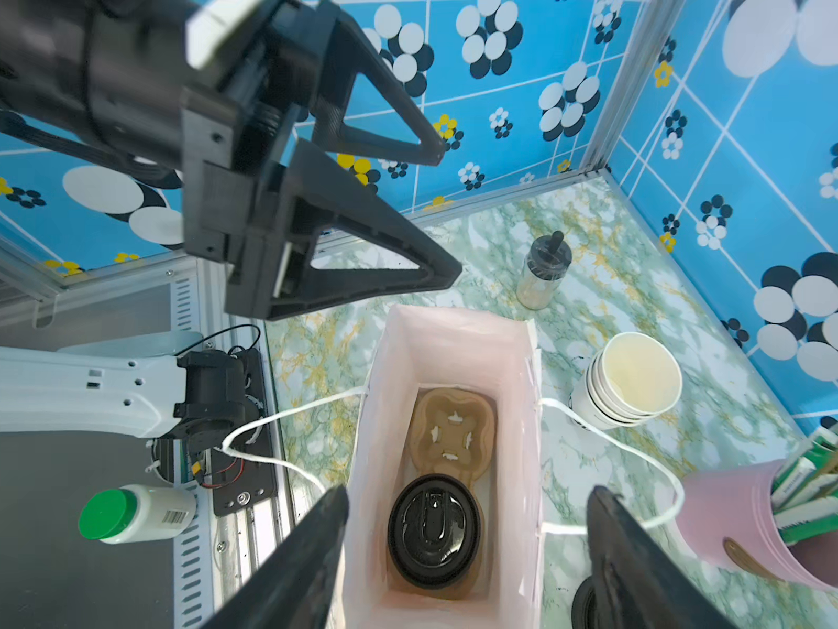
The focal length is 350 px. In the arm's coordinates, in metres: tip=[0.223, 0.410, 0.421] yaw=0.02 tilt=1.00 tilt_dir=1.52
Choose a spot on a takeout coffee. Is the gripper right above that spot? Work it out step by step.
Takeout coffee: pixel (433, 531)
Where the gripper would land: (432, 518)
Gap right in the image ≈ 0.001 m
Gap up in the image ≈ -0.010 m
Image right, in the arm's axes = (cos(yaw), sin(yaw)) = (cos(0.02), sin(0.02)) = (1.000, 0.020)
Image up, in the arm's axes = (-sin(yaw), cos(yaw)) = (-0.020, 1.000)
Move = gap right × image right + gap up × image up = 0.001 × (1.000, 0.020) + (-0.010) × (-0.020, 1.000) = (0.001, -0.010) m
New position = tip + move = (0.223, 0.410) + (0.001, -0.010) = (0.224, 0.400) m
Length of the move = √(0.001² + (-0.010)²) = 0.010 m
Lined up (within 0.02 m)? 0.010 < 0.02, so yes
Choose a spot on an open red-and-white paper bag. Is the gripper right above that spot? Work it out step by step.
Open red-and-white paper bag: pixel (450, 337)
Where the gripper would land: (432, 518)
Gap right in the image ≈ 0.011 m
Gap up in the image ≈ 0.141 m
Image right, in the arm's axes = (cos(yaw), sin(yaw)) = (cos(0.02), sin(0.02)) = (1.000, 0.020)
Image up, in the arm's axes = (-sin(yaw), cos(yaw)) = (-0.020, 1.000)
Move = gap right × image right + gap up × image up = 0.011 × (1.000, 0.020) + 0.141 × (-0.020, 1.000) = (0.008, 0.141) m
New position = tip + move = (0.223, 0.410) + (0.008, 0.141) = (0.231, 0.551) m
Length of the move = √(0.008² + 0.141²) = 0.141 m
Lined up (within 0.02 m)? 0.141 ≥ 0.02, so no
